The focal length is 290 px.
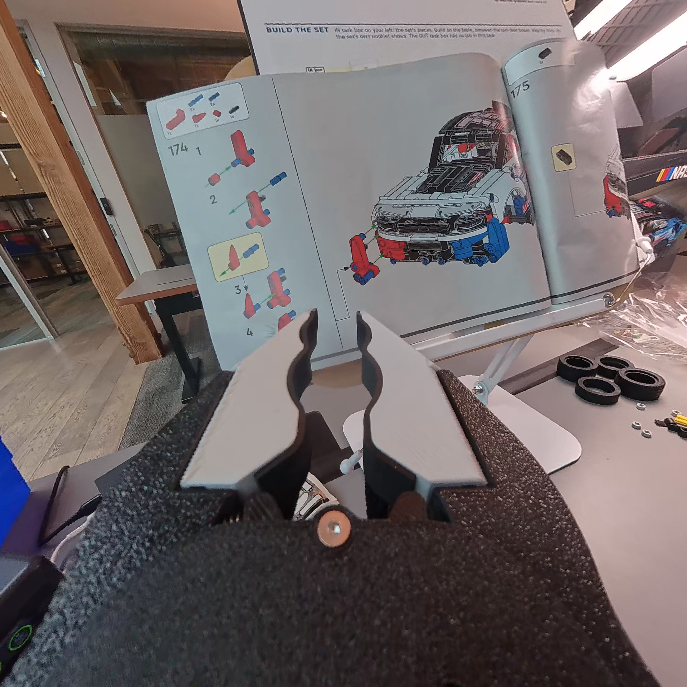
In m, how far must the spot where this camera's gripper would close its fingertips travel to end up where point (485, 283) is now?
0.123

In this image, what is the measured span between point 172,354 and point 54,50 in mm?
2617

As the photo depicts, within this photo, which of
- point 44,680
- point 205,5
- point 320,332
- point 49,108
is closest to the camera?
point 44,680

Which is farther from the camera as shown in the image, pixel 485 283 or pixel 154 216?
pixel 154 216

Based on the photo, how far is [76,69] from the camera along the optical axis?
2478mm

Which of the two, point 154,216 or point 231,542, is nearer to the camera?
point 231,542

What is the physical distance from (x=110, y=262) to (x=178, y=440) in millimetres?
2407

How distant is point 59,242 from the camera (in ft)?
14.304

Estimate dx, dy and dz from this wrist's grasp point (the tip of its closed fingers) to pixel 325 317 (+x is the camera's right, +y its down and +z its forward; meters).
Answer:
(-0.012, -0.002, 0.035)

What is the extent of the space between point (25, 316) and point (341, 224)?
5.592 meters

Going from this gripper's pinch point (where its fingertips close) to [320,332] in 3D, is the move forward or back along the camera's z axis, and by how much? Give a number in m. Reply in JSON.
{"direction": "forward", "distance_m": 0.035}

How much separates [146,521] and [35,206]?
20.046 ft

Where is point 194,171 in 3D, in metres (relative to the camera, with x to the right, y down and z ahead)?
(-0.094, -0.109, 0.183)

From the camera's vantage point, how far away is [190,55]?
286.9 cm

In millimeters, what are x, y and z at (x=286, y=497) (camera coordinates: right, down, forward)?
(-51, 138, 258)

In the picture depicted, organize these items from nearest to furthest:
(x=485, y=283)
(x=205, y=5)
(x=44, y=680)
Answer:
1. (x=44, y=680)
2. (x=485, y=283)
3. (x=205, y=5)

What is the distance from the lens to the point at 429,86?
20.3 centimetres

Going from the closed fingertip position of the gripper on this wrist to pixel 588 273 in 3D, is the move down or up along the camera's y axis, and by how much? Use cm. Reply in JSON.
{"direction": "up", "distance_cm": 4.1}

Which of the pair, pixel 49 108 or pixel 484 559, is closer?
pixel 484 559

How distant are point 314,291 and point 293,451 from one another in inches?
5.22

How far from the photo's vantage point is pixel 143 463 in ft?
0.218

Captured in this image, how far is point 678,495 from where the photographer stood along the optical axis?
0.824 ft

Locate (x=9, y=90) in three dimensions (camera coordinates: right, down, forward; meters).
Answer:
(-1.691, -1.281, 1.461)

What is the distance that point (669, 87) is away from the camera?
41.9 cm

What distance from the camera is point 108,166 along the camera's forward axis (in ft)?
8.822

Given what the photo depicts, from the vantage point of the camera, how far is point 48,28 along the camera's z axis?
7.386ft

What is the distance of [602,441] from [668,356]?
0.212 metres
